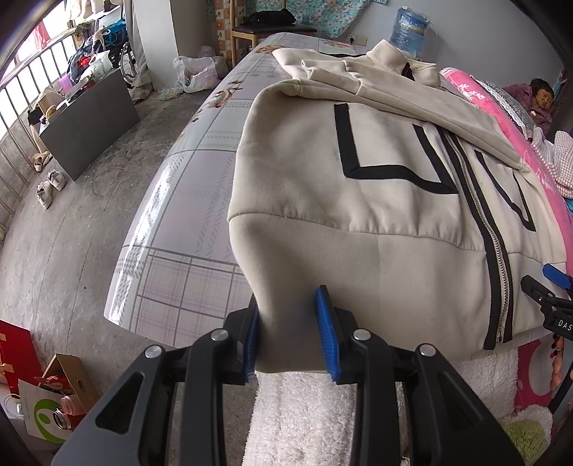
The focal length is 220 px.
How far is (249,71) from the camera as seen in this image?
265 mm

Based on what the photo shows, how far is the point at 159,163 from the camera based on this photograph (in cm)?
80.2

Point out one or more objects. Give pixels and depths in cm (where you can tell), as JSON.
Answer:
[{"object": "plaid table", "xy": [186, 200], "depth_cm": 15.4}, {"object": "chair", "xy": [258, 32]}, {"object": "water bottle", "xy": [408, 32]}, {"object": "beige zip-up jacket", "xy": [376, 200], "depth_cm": 14.9}]

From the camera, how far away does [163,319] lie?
118mm

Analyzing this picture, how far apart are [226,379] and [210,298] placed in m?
0.069

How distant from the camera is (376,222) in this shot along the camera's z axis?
13.9 cm

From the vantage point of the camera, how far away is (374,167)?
0.545 feet

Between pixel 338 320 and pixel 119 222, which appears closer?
pixel 338 320

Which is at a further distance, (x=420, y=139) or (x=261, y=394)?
(x=420, y=139)

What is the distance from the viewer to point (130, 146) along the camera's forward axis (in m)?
0.856

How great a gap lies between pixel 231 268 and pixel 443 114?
1.205 ft

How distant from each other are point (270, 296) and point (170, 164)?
154 millimetres

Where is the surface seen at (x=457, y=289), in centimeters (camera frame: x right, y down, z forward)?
(12.7, 3.6, 12.4)

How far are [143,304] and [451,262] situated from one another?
8.66 inches

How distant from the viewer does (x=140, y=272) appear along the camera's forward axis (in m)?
0.129

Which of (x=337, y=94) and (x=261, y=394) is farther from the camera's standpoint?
(x=337, y=94)

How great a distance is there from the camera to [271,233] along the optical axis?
0.125m

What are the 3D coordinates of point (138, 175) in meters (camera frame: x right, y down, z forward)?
(-0.652, -0.291, 0.774)
